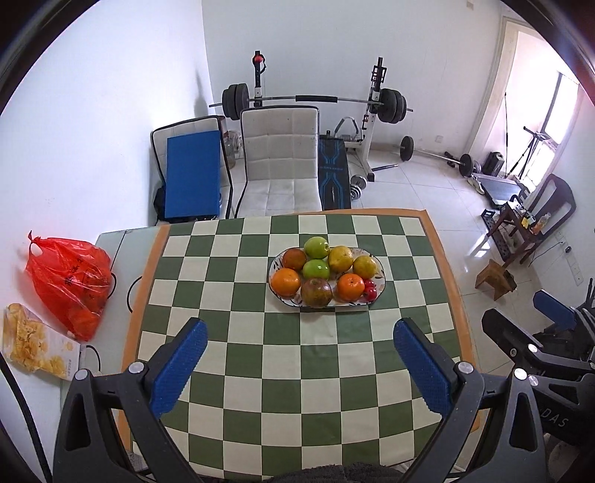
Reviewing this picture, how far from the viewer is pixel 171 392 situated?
0.067 meters

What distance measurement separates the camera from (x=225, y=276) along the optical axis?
1.811 ft

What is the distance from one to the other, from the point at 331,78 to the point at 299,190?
55.43 inches

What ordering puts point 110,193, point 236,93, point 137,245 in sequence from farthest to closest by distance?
point 236,93
point 110,193
point 137,245

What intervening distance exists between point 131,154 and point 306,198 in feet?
3.060

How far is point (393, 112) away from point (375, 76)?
35.9cm

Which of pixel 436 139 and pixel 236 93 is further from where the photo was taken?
pixel 436 139

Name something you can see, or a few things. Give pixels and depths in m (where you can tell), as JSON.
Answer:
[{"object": "counter", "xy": [409, 260], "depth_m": 0.584}, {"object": "wooden stool", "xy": [497, 279]}, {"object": "blue-patterned black bench", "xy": [334, 175], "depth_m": 1.715}, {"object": "plate", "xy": [378, 266], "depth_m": 0.547}, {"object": "snack box", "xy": [34, 342]}, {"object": "blue board", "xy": [192, 175], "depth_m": 0.997}]

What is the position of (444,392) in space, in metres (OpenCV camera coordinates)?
(0.051, 0.049, 0.057)

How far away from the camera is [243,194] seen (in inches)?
46.40

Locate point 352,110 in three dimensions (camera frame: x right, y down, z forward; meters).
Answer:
(0.521, -1.396, 1.887)

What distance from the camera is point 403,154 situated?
2178mm

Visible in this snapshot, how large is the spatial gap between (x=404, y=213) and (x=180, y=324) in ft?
2.391

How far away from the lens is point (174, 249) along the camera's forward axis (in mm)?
599

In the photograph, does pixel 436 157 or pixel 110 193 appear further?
pixel 436 157

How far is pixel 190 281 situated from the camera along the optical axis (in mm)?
541

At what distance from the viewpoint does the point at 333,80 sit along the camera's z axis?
1682 mm

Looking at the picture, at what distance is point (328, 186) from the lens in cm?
166.6
